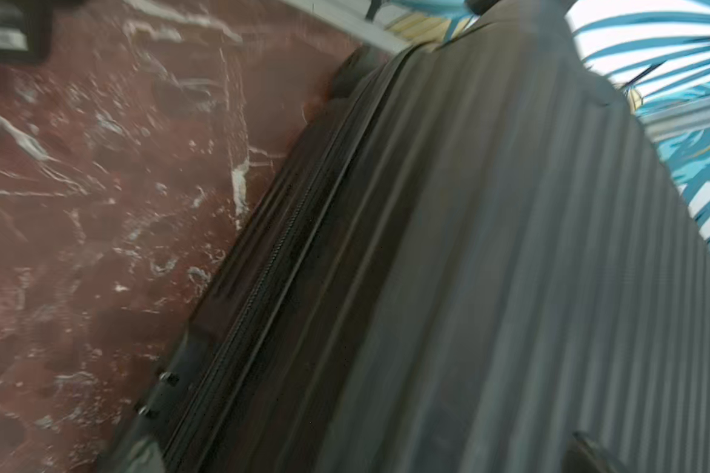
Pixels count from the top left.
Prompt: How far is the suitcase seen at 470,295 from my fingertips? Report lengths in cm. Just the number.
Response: 4.5

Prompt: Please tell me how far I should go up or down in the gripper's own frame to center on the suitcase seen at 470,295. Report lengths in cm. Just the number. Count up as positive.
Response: 2.1

